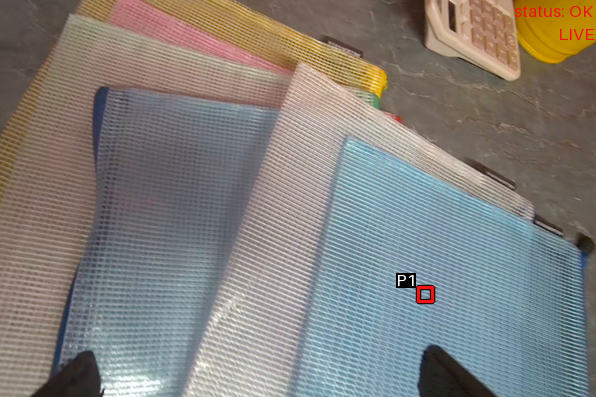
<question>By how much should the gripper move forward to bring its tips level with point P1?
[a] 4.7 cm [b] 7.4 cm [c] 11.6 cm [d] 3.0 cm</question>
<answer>c</answer>
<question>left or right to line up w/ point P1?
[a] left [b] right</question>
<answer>b</answer>
